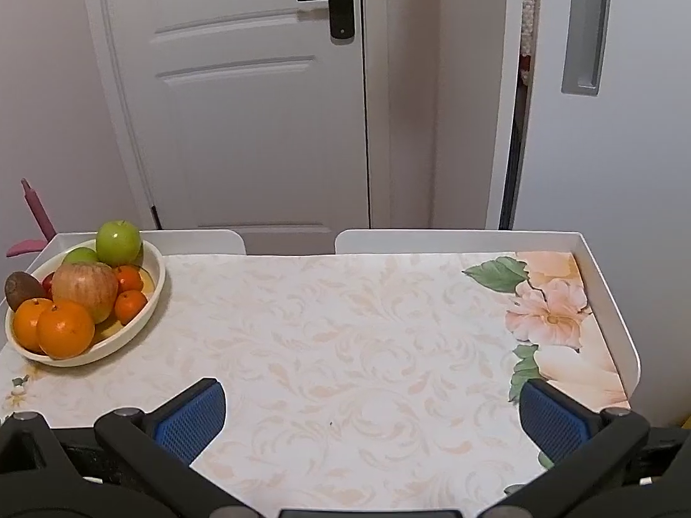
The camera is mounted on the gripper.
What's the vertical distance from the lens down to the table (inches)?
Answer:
around 12.7 in
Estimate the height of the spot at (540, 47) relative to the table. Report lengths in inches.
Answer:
around 8.8 in
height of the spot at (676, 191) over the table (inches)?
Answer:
around 2.2 in
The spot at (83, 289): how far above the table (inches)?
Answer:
around 2.7 in
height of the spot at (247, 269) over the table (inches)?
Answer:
around 0.0 in
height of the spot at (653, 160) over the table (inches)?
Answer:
around 3.9 in
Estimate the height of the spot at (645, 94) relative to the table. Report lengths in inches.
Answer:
around 7.3 in
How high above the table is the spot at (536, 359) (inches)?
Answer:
around 0.0 in
